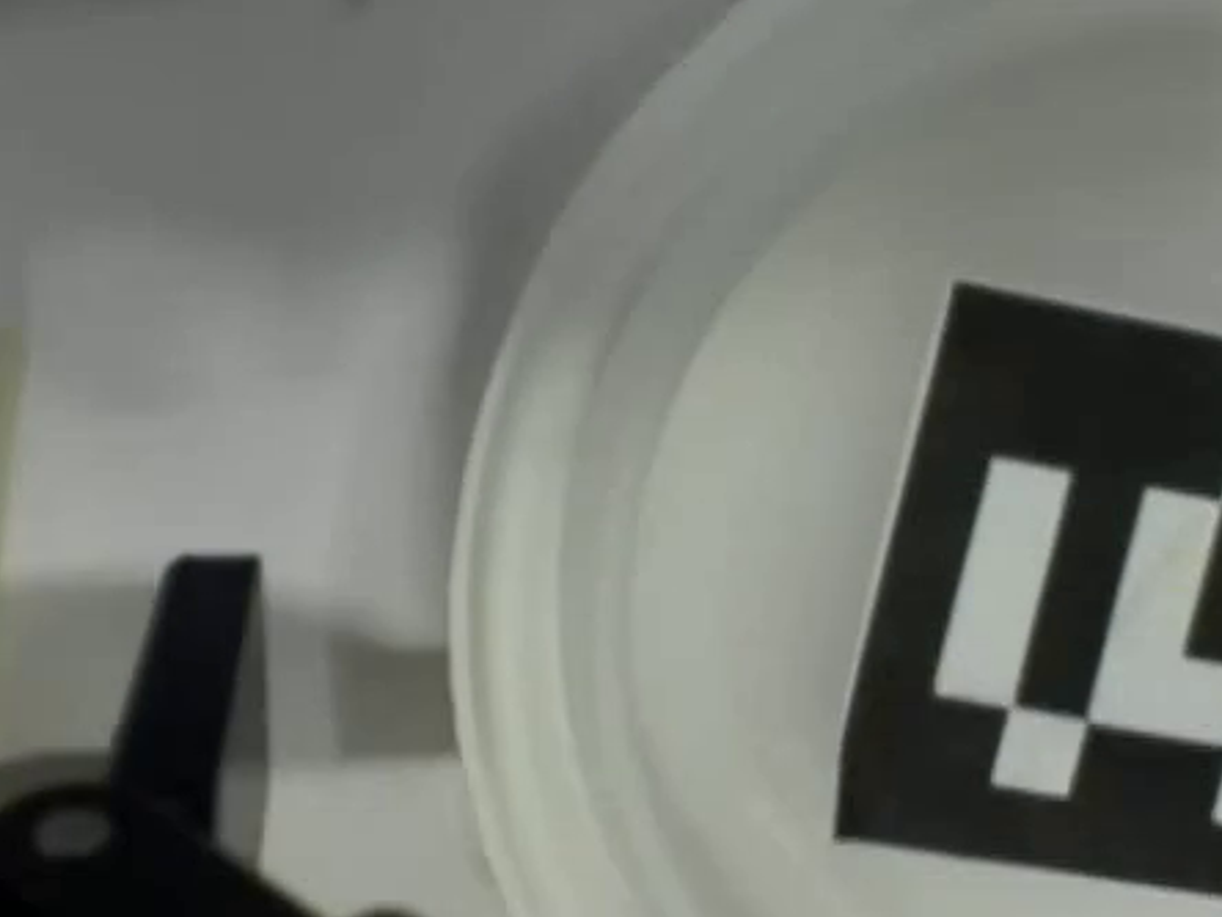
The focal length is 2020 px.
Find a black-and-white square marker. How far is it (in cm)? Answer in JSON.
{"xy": [1157, 491], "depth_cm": 20.4}
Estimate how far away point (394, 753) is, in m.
0.21
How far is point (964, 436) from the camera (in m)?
0.20
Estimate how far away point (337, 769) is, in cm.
20.9
